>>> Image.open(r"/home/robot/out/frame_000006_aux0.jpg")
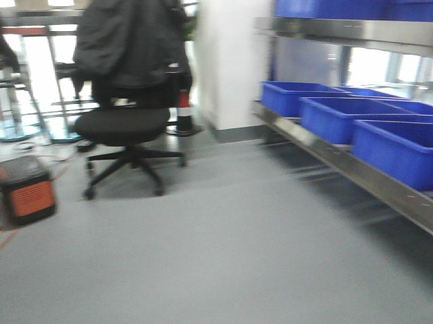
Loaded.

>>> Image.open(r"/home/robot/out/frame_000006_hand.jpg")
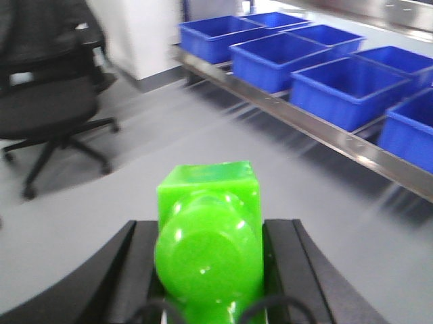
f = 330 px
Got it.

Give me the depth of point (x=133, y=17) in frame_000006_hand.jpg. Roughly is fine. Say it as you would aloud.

Two hundred nine centimetres

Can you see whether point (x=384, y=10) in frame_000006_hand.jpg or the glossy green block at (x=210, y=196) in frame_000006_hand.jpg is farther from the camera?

Point (x=384, y=10) in frame_000006_hand.jpg

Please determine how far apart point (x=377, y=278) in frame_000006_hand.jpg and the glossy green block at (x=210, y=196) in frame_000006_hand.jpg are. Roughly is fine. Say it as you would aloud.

One hundred forty centimetres

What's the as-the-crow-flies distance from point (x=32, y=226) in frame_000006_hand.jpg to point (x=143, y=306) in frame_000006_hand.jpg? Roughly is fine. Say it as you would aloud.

One hundred sixty-seven centimetres

